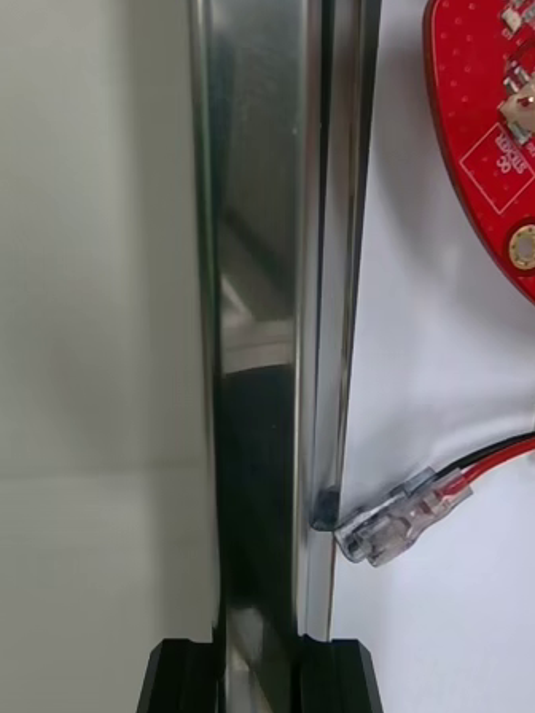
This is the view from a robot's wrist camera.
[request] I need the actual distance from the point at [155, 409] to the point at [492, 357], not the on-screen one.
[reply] 0.067 metres
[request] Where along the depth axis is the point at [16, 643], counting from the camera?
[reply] 0.133 metres
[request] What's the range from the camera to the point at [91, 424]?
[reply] 0.115 metres
